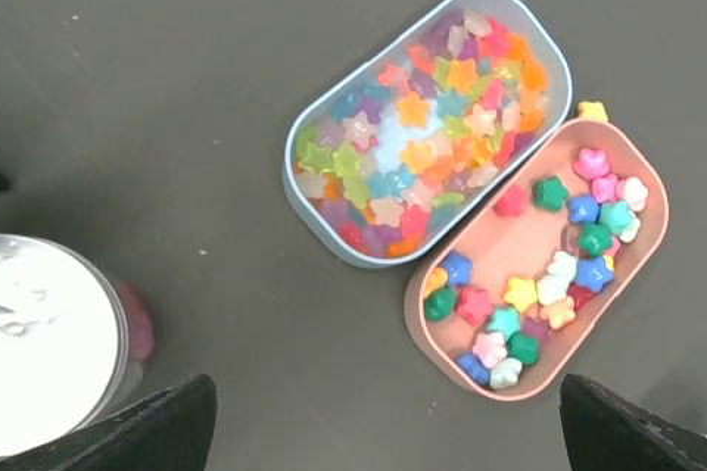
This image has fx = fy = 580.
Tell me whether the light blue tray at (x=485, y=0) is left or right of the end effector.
Looks like right.
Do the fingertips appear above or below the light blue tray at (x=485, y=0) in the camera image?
In the camera image, the fingertips are below the light blue tray at (x=485, y=0).
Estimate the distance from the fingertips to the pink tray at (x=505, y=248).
10 in away.
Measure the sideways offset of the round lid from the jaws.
Roughly 5 in left.
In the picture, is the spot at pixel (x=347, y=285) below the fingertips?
No.
